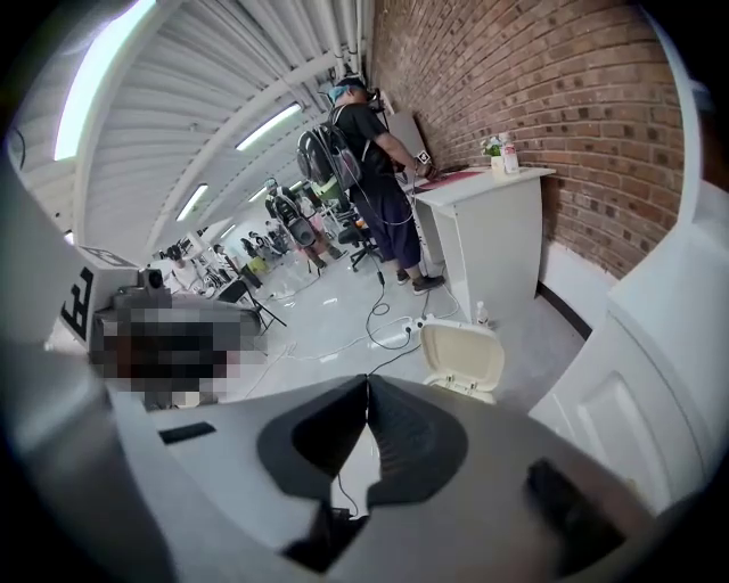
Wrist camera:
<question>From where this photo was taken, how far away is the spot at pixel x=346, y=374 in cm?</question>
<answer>107.5 cm</answer>
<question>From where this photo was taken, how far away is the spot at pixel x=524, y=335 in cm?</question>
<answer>73.1 cm</answer>
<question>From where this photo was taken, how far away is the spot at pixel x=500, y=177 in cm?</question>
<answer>57.1 cm</answer>
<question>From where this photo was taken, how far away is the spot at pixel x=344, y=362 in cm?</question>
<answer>116.1 cm</answer>
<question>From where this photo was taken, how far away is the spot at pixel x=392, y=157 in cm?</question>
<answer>83.0 cm</answer>
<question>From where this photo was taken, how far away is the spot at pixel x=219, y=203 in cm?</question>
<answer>316.9 cm</answer>
